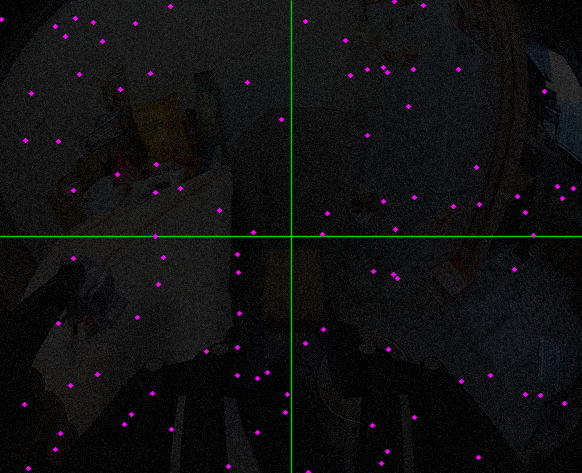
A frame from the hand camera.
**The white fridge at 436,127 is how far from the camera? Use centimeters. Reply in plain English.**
That's 59.0 centimeters.

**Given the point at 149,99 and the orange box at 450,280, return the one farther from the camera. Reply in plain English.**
I think the orange box at 450,280.

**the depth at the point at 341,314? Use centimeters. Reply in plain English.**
Depth: 103.6 centimeters.

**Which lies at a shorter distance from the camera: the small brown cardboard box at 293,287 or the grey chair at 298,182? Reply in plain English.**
It looks like the small brown cardboard box is nearer.

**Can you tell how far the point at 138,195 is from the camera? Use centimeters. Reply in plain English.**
It's about 54.9 centimeters away.

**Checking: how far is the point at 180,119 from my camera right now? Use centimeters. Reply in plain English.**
The point at 180,119 sits about 66.5 centimeters away.

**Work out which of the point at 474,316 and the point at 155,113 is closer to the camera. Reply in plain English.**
The point at 155,113, by the look of it.

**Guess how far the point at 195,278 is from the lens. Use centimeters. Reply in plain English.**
Estimated at 29.8 centimeters.

